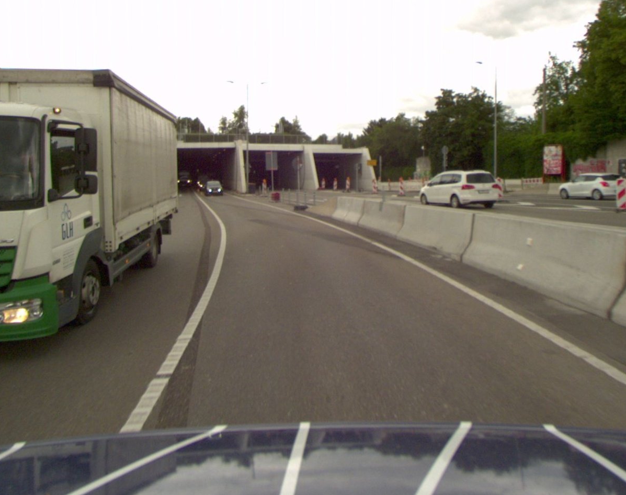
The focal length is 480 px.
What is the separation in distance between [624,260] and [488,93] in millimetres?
53612

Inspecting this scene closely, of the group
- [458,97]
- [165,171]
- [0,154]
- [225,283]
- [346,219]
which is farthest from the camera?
[458,97]

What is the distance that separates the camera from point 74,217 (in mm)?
5086

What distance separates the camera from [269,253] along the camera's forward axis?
10994 millimetres

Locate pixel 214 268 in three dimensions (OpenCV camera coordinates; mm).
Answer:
(-1971, 376, 9387)

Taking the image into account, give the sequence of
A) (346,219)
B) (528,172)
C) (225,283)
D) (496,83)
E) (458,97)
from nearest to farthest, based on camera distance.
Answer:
(225,283), (346,219), (496,83), (528,172), (458,97)

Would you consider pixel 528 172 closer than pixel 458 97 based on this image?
Yes

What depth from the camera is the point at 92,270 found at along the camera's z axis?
5986 mm

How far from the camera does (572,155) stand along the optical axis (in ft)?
136

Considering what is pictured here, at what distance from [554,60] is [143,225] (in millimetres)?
71311

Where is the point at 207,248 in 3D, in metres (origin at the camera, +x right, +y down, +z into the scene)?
(-2.73, -0.02, 12.15)

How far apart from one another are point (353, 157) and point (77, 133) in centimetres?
7432

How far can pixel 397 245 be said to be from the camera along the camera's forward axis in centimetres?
1156

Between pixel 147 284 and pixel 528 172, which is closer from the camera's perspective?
pixel 147 284

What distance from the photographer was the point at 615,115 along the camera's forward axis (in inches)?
1362

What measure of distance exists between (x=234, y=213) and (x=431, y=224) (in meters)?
15.2

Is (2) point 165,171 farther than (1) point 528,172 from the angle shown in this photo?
No

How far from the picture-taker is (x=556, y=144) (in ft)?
142

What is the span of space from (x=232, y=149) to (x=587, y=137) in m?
42.9

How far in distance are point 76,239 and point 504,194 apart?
17.5 metres

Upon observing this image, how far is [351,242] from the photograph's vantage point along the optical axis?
1256cm

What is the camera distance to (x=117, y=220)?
19.9 ft

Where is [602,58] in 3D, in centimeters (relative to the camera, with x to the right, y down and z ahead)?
(1955, -1281, 3121)
